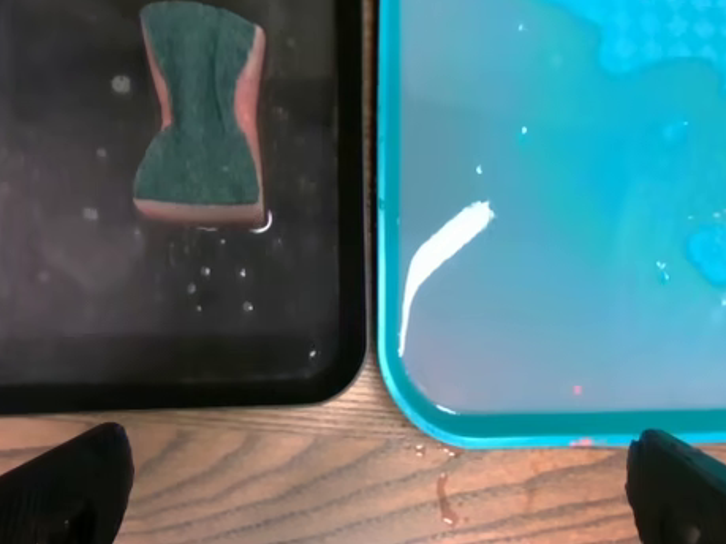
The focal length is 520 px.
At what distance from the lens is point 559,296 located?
25.9 cm

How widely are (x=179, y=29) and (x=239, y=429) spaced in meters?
0.176

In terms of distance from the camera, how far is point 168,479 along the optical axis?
0.227 metres

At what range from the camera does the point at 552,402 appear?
251mm

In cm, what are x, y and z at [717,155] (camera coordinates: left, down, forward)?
(-20.1, -6.6, 28.2)

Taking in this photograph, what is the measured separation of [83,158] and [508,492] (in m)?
0.253

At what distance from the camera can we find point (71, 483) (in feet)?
0.259

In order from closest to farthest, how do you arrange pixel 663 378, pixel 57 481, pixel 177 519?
pixel 57 481
pixel 177 519
pixel 663 378

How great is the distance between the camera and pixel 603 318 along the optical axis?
0.261 m

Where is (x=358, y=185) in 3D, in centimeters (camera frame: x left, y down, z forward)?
(0.2, -4.1, 24.8)

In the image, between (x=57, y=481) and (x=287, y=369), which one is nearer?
(x=57, y=481)

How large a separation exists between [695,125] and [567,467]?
203 millimetres

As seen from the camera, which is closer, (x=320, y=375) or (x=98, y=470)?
(x=98, y=470)

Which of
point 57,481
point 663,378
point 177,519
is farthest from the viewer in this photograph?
point 663,378

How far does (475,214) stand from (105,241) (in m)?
0.175

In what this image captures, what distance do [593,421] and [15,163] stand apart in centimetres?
29.5

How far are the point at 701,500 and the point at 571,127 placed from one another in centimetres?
23.6

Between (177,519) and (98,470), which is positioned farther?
(177,519)

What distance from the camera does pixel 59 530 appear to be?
7.8 centimetres

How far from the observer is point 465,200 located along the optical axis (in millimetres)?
259

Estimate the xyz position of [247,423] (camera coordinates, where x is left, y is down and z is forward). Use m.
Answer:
(0.052, 0.068, 0.233)

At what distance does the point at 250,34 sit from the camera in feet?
0.741

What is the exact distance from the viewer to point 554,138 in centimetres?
27.0
